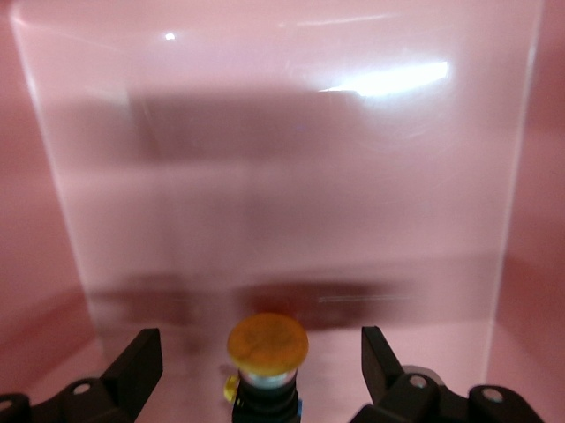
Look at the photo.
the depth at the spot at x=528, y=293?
Around 14.6 cm.

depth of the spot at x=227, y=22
Around 14.1 cm.

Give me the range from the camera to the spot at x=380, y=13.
Around 13.6 cm.

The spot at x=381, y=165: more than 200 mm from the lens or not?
No.

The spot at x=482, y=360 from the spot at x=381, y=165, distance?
Around 12.1 cm.

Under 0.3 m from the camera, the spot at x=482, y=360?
Yes.

